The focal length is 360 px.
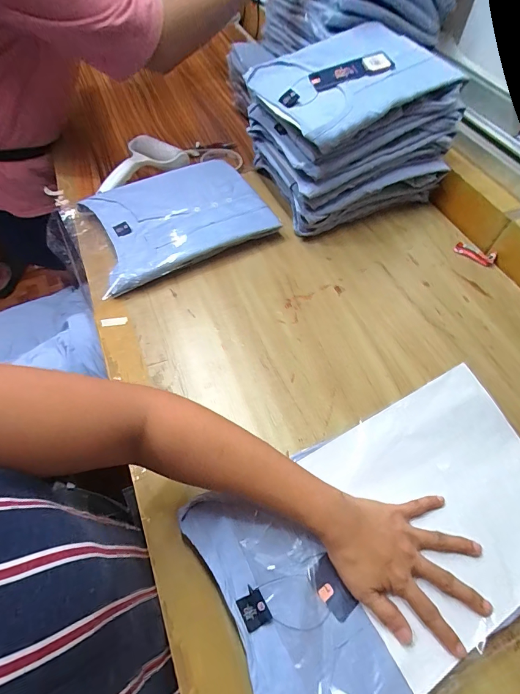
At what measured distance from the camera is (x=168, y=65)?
22.70 inches

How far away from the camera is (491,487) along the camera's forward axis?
380 millimetres

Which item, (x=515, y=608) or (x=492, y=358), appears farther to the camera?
(x=492, y=358)

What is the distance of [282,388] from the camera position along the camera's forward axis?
1.498ft

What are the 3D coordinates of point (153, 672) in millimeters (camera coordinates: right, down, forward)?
(-84, 254, 282)

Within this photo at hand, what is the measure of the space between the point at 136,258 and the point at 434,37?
0.680m

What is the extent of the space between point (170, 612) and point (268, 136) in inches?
25.94

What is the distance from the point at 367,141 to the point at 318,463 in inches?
17.43

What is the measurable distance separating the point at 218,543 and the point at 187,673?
0.106 m

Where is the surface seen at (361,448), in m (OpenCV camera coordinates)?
(0.109, 0.109, 0.384)

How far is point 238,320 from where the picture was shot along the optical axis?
1.670ft

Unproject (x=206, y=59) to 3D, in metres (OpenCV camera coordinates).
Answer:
(-0.154, -0.829, 1.038)

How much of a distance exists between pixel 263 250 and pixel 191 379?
0.249m

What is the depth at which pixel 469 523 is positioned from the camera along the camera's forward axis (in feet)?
1.190

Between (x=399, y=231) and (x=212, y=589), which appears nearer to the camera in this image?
(x=212, y=589)

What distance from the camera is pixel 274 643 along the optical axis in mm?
304

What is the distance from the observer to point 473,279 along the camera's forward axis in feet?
1.842

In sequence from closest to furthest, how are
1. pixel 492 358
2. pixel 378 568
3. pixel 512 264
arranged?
1. pixel 378 568
2. pixel 492 358
3. pixel 512 264

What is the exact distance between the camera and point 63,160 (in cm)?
72.1

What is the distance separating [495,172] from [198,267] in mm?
505

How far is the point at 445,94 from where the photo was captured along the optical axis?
0.507m

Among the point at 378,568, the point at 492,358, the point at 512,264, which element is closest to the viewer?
the point at 378,568
